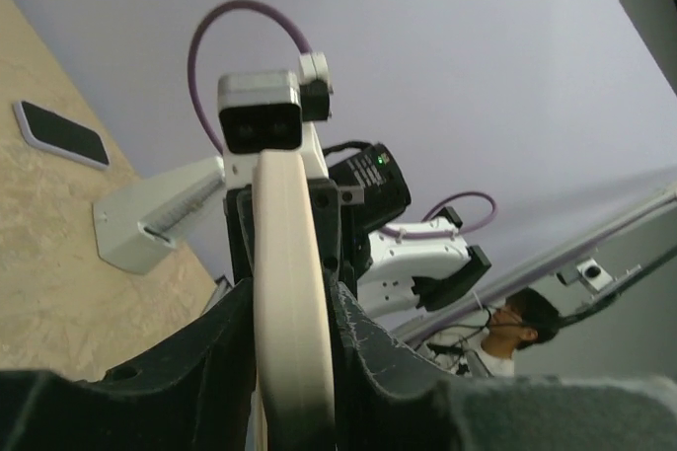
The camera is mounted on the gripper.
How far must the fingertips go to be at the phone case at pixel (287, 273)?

approximately 5.2 cm

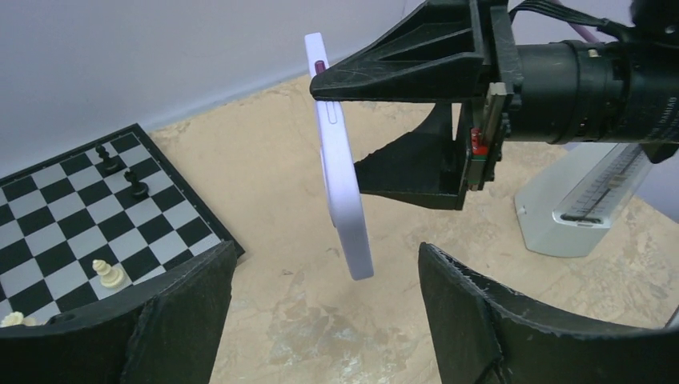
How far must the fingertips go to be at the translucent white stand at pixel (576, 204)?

approximately 41.7 cm

